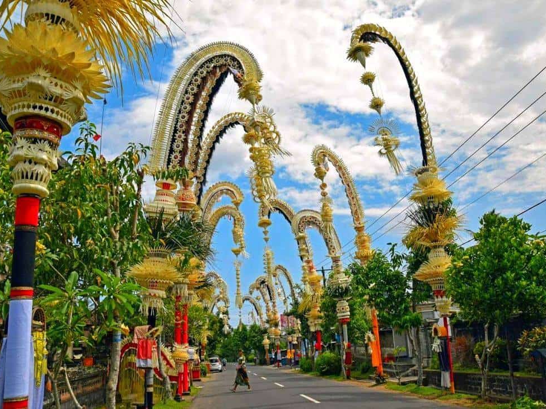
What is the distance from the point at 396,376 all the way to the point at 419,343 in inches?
248

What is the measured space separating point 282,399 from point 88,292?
12365mm

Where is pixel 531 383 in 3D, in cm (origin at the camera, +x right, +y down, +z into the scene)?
(646, 449, 1192)

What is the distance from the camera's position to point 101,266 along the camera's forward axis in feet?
28.7

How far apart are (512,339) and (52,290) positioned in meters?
15.8

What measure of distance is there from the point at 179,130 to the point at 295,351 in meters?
52.8

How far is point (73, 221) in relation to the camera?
337 inches

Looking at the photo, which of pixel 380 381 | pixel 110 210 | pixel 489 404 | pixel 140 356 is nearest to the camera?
pixel 110 210

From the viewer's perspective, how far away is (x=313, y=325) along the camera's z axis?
3501 centimetres

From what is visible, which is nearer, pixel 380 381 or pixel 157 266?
pixel 157 266

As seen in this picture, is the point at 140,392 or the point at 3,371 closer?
the point at 3,371

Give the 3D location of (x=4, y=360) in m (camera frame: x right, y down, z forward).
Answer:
(-2.54, 1.48, 4.49)

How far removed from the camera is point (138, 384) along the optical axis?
13.4 m

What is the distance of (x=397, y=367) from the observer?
2477 centimetres

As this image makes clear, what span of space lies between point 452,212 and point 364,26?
7.60 meters

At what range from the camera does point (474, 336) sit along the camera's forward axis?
65.2 feet

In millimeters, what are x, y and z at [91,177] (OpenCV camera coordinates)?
(-3311, -501, 8662)

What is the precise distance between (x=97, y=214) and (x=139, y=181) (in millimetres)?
1054

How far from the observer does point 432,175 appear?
1633 centimetres

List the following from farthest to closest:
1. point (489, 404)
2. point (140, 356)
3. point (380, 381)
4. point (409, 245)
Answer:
point (380, 381), point (409, 245), point (489, 404), point (140, 356)

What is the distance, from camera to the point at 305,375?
3519cm

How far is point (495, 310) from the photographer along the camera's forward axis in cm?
1237

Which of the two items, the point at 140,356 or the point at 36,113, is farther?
the point at 140,356
